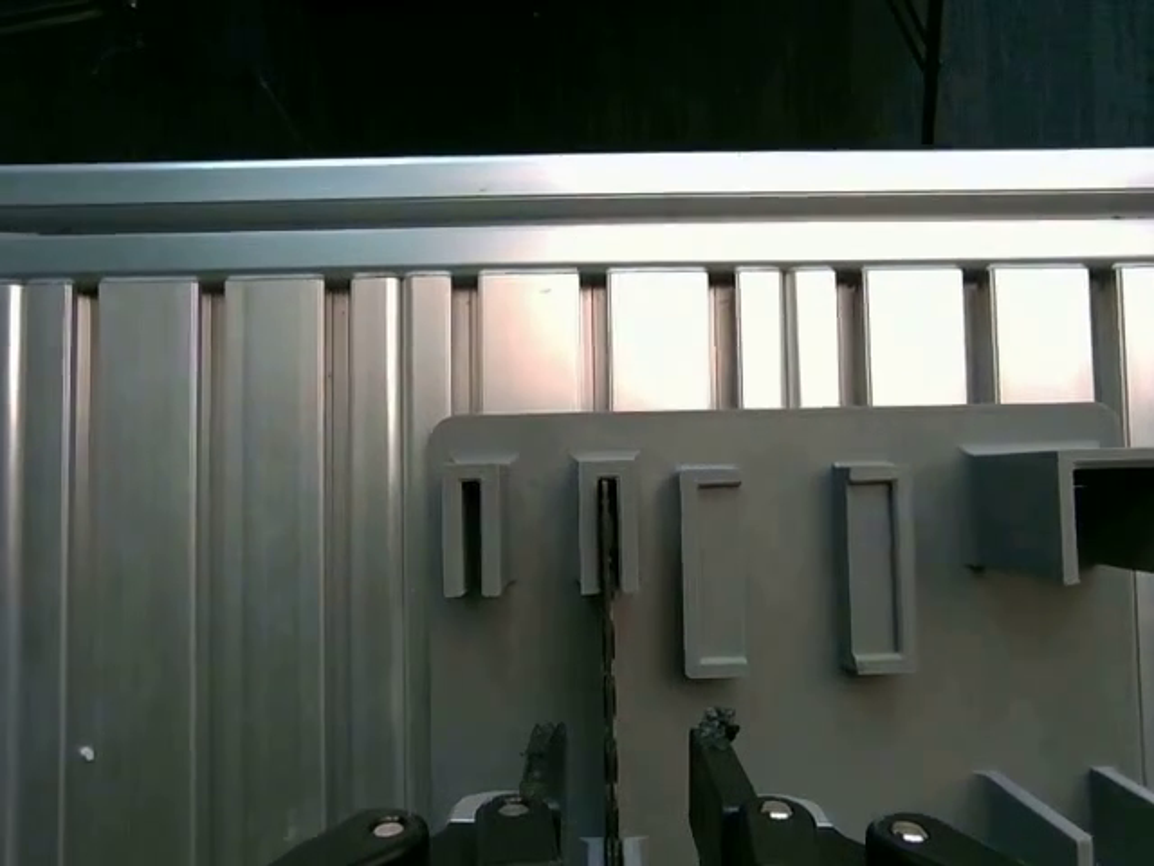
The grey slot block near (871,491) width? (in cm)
2.0
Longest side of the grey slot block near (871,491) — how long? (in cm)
5.9
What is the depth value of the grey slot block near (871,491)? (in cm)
20.2
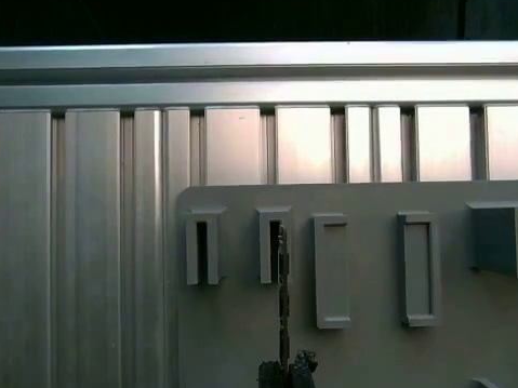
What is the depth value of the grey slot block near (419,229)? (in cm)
22.4
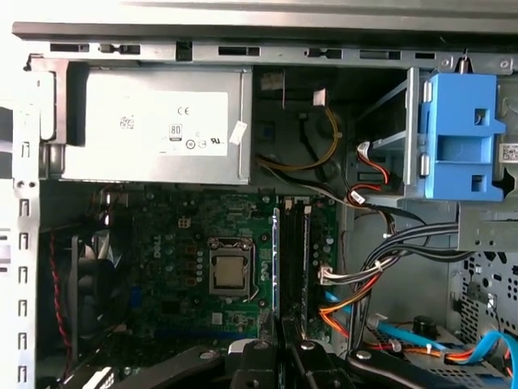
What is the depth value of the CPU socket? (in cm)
35.9
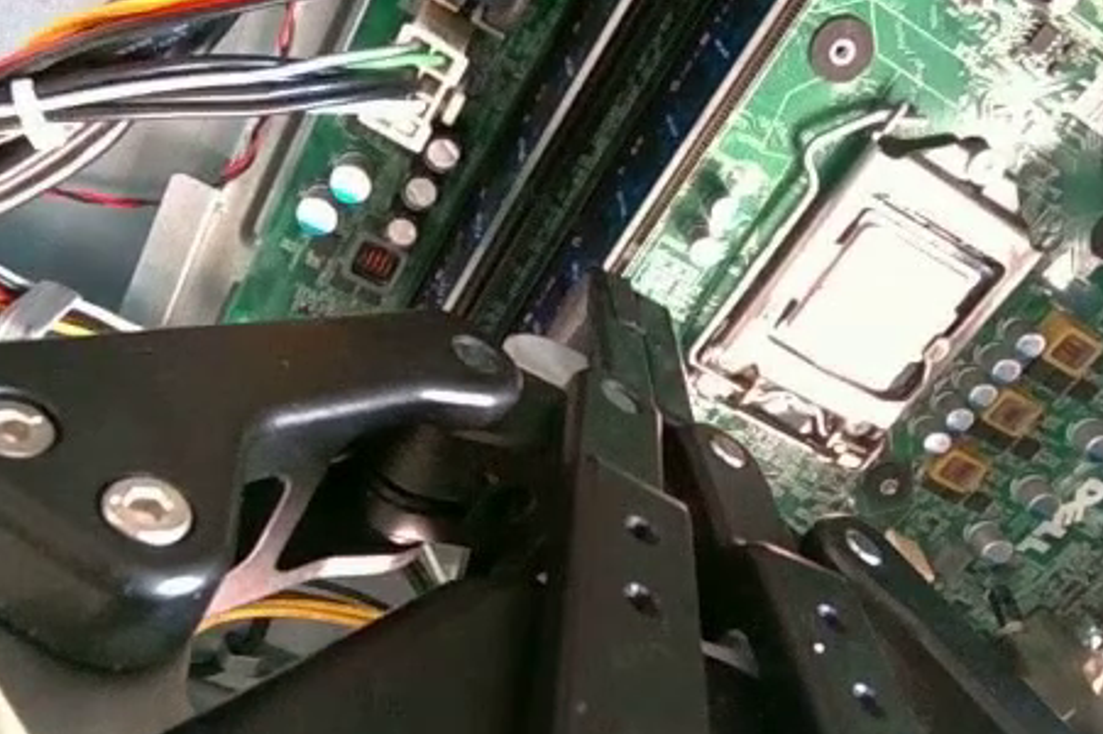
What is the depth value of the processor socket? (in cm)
19.9
